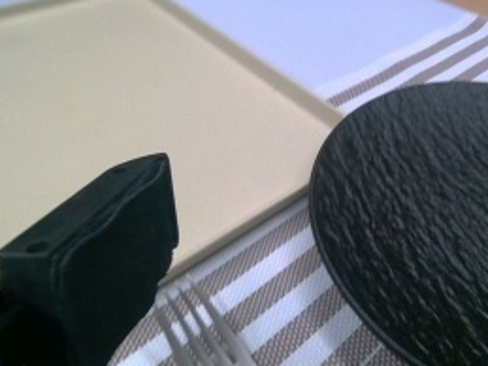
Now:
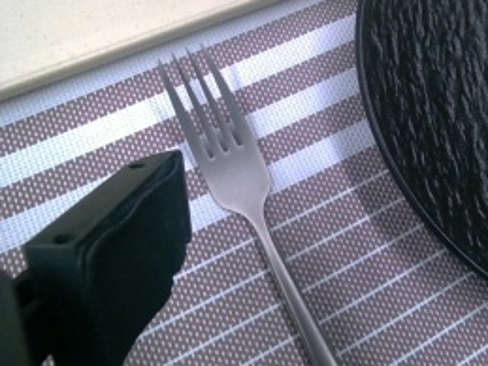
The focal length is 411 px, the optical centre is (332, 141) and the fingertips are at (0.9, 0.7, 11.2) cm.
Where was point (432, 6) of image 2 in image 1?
[368, 199]
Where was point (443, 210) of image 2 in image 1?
[439, 357]
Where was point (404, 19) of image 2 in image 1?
[348, 213]
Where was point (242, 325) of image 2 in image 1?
out of view
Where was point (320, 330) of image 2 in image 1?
out of view
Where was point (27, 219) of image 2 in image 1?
out of view
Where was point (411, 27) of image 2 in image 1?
[356, 217]
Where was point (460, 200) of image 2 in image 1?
[452, 345]
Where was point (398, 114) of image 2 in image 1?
[368, 285]
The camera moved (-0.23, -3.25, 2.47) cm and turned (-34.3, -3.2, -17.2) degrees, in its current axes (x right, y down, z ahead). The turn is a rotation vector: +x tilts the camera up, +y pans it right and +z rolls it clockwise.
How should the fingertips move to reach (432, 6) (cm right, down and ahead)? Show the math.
Same point in image 1: (368, 199)
Lens distortion: small
Corrected for the turn = (368, 199) rotated by (34.3, 3.2, 17.2) degrees = (416, -45)
Disparity in y = -45 − 6 = -51 px
Pixels from centre = -45 − 141 = -186 px
Depth = (focal length × move down − pixels from centre × move ahead) / disparity = (411 × (-3.25) − (-186) × 2.47) / (-51) = (-1335.75 − (-459.42)) / (-51) = -876.33 / (-51) = 17.2 cm
Right of the camera = (x − centre x) × depth / focal length = (432 − 332) × 17.2 / 411 = 4.2 cm
Down from the camera = (y − centre y) × depth / focal length = (6 − 141) × 17.2 / 411 = -5.6 cm
From the fingertips = (right, down, depth) − fingertips = (4.2, -5.6, 17.2) − (0.9, 0.7, 11.2) = (3.3, -6.3, 6.0) cm
If I closed now, would that point be between the fingertips? no
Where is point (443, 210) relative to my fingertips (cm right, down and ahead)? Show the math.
Same point in image 1: (439, 357)
Lens distortion: small
Corrected for the turn = (439, 357) rotated by (34.3, 3.2, 17.2) degrees = (423, 120)
Disparity in y = 120 − 210 = -90 px
Pixels from centre = 120 − 141 = -21 px
Depth = (focal length × move down − pixels from centre × move ahead) / disparity = (411 × (-3.25) − (-21) × 2.47) / (-90) = (-1335.75 − (-51.87)) / (-90) = -1283.88 / (-90) = 14.3 cm
Right of the camera = (x − centre x) × depth / focal length = (443 − 332) × 14.3 / 411 = 3.9 cm
Down from the camera = (y − centre y) × depth / focal length = (210 − 141) × 14.3 / 411 = 2.4 cm
From the fingertips = (right, down, depth) − fingertips = (3.9, 2.4, 14.3) − (0.9, 0.7, 11.2) = (3.0, 1.7, 3.1) cm
If I closed now, would that point be between the fingertips? no
